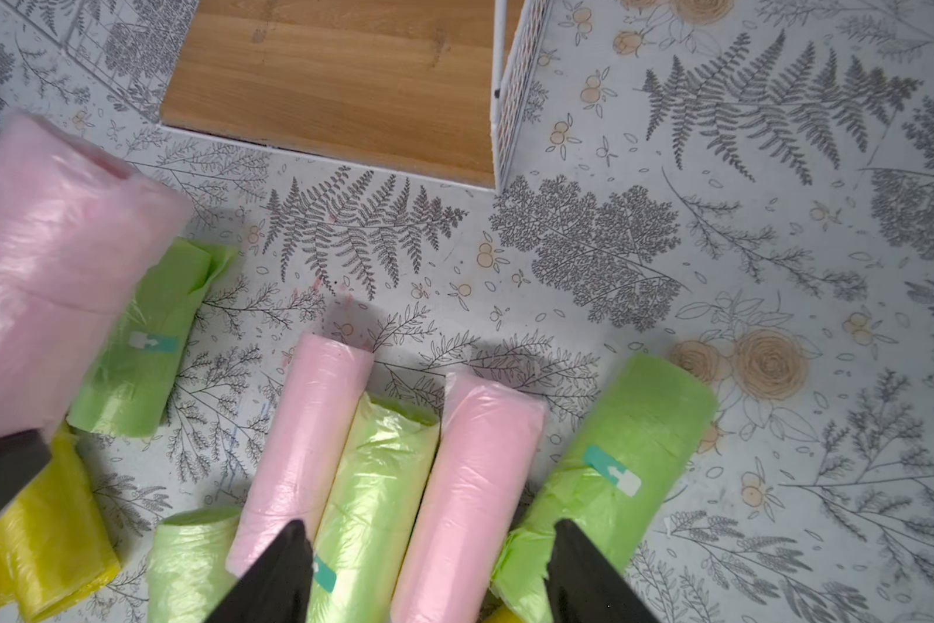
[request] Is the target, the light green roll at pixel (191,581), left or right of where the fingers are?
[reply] Left
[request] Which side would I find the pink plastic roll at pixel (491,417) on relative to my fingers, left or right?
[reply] Right
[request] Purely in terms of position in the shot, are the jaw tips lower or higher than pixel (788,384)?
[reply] Lower
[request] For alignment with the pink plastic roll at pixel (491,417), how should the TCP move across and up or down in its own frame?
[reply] Right 3.3cm, then down 5.7cm
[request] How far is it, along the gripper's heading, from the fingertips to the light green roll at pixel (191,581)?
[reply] 7.9cm
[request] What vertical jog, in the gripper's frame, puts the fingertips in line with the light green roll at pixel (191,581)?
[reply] Down 14.7cm
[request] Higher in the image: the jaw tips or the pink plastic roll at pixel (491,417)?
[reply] The pink plastic roll at pixel (491,417)
